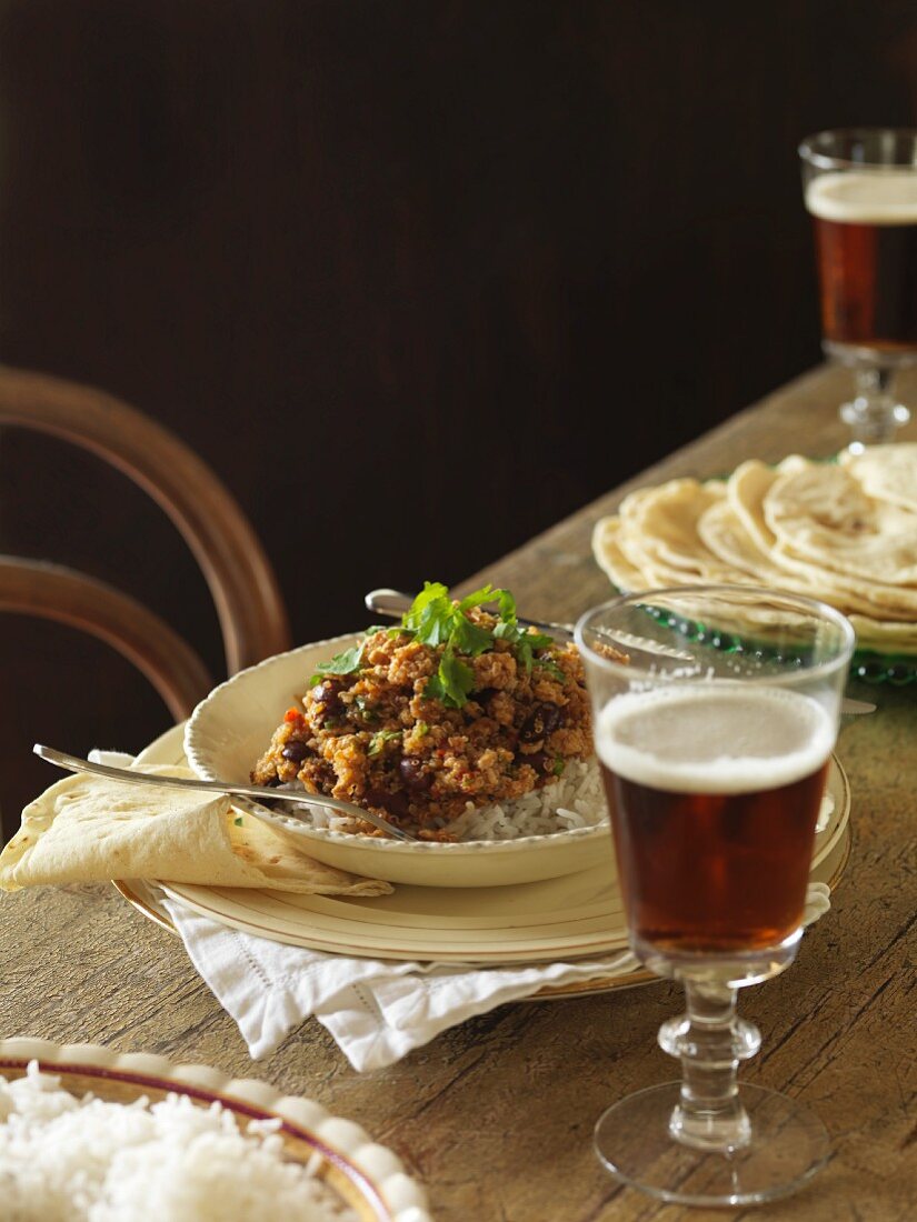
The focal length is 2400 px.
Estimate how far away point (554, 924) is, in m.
0.852
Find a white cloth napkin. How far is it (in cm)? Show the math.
Pixel: (366, 984)
Opposite edges: (207, 984), (818, 917)
Apparent size = sqrt((818 - 207)^2 + (984 - 917)^2) = 615 px
Actual size ≈ 21.0 cm
Depth = focal length * actual size / apparent size = 2400 * 21.0 / 615 = 82.0 cm
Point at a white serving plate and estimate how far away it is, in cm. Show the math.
Pixel: (457, 909)
Opposite edges: (146, 915), (836, 879)
Apparent size = sqrt((836 - 146)^2 + (915 - 879)^2) = 691 px
Actual size ≈ 24.8 cm
Depth = focal length * actual size / apparent size = 2400 * 24.8 / 691 = 86.1 cm
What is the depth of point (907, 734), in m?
1.079
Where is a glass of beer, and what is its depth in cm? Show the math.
Pixel: (713, 859)
Opposite edges: (713, 1201), (718, 586)
Apparent size = sqrt((718 - 713)^2 + (1201 - 586)^2) = 615 px
Actual size ≈ 19.2 cm
Depth = focal length * actual size / apparent size = 2400 * 19.2 / 615 = 74.9 cm
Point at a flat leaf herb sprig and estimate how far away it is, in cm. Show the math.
Pixel: (454, 640)
Opposite edges: (319, 662), (551, 638)
Apparent size = sqrt((551 - 319)^2 + (662 - 638)^2) = 233 px
Actual size ≈ 9.0 cm
Depth = focal length * actual size / apparent size = 2400 * 9.0 / 233 = 92.7 cm
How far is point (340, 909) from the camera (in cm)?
86.9
